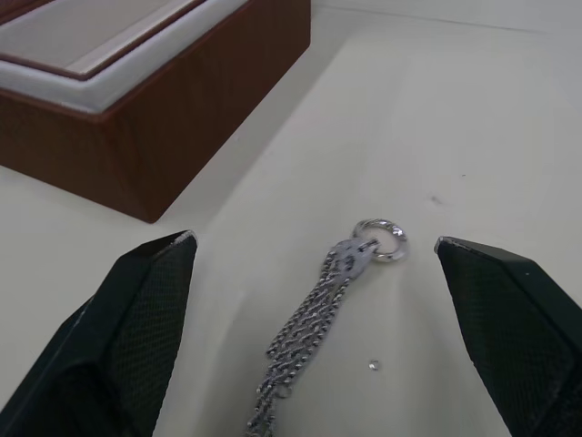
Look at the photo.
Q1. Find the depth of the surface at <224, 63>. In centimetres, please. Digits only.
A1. 15.4

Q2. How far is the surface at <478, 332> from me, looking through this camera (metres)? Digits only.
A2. 0.081

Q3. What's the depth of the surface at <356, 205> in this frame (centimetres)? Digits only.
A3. 14.7

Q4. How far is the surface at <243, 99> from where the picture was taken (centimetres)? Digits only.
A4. 18.1

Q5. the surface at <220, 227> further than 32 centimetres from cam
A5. No.

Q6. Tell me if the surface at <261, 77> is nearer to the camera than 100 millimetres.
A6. No.

